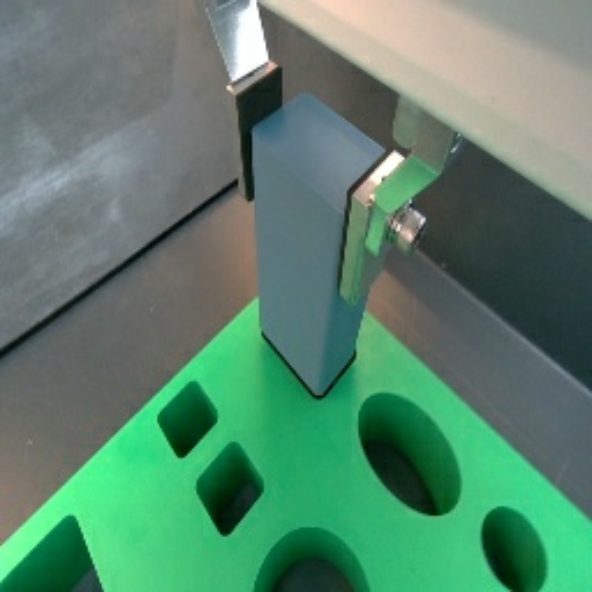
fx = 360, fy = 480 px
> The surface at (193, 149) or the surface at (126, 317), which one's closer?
The surface at (126, 317)
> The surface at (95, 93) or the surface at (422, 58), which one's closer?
The surface at (422, 58)
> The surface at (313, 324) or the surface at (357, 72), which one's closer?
The surface at (313, 324)
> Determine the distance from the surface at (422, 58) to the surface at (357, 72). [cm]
About 26.7 cm
